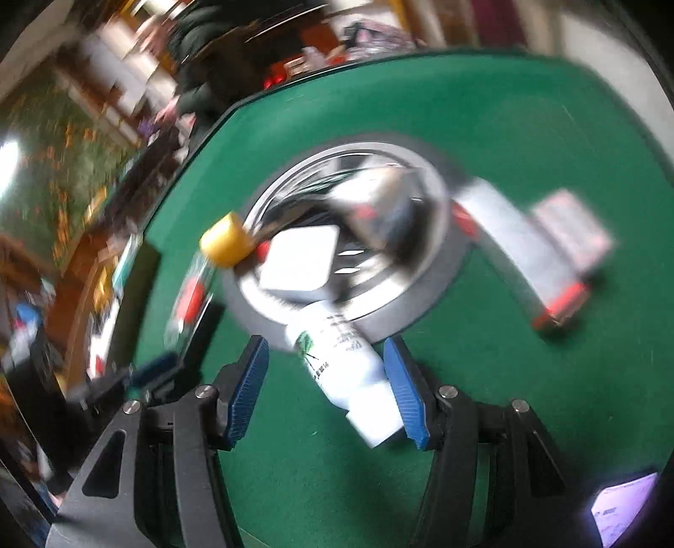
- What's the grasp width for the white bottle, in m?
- About 0.031 m.
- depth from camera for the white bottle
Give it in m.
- About 0.118 m.
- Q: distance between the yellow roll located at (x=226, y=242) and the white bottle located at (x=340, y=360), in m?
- About 0.142 m.
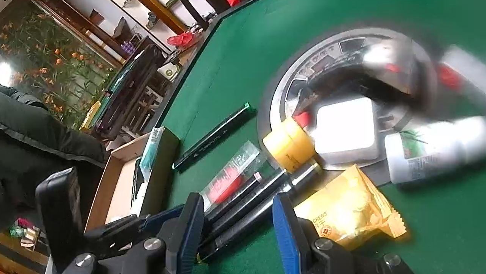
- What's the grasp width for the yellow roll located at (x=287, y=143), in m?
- About 0.031 m.
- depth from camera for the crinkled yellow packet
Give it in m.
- About 0.128 m.
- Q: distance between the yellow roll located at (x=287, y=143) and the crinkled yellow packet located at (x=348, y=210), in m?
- About 0.073 m.
